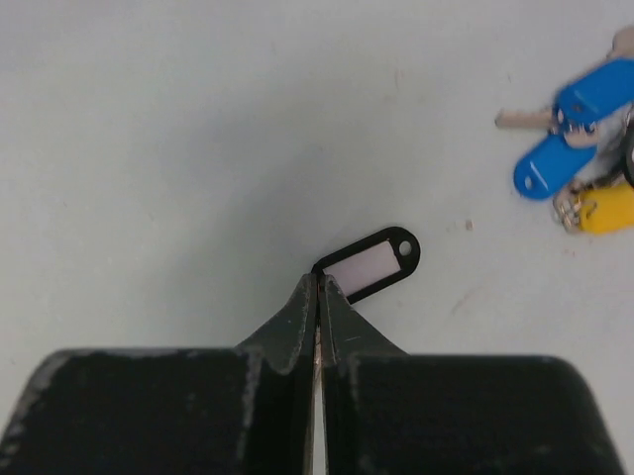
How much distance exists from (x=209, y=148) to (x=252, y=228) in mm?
32

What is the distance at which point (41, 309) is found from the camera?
0.419 feet

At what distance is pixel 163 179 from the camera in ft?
0.44

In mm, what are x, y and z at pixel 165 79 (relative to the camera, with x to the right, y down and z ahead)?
(-53, -55, 131)

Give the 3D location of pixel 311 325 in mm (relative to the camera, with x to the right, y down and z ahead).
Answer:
(-2, 21, 96)

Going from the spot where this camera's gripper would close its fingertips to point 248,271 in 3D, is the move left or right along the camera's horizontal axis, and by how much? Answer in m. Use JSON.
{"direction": "left", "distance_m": 0.026}

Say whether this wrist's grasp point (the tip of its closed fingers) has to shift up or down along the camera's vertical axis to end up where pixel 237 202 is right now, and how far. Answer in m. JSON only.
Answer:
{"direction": "up", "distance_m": 0.031}

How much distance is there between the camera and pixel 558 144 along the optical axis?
0.17 meters

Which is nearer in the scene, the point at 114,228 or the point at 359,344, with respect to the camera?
the point at 359,344

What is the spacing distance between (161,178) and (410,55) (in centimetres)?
10.7

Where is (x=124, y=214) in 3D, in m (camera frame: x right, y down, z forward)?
(-0.067, -0.009, 0.132)

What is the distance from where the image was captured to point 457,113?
0.16m

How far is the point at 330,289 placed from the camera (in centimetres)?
12.6

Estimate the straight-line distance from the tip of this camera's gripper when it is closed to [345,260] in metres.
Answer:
0.01

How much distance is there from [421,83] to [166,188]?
10.7 cm

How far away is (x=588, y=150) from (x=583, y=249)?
0.156 feet

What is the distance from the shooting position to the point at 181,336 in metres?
0.14

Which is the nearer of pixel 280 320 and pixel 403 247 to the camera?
pixel 280 320

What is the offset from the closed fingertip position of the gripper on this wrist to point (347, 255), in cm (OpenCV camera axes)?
(1.1, -1.1, 0.4)

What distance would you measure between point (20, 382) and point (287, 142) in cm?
12.3

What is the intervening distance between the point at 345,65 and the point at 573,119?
0.10m

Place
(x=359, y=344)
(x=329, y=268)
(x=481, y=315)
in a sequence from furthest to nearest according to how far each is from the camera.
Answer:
(x=481, y=315), (x=329, y=268), (x=359, y=344)

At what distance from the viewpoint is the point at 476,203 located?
0.553ft

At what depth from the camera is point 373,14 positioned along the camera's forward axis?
149 mm

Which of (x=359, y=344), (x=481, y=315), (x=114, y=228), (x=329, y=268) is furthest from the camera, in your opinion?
(x=481, y=315)

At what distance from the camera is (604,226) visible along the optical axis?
0.18 m
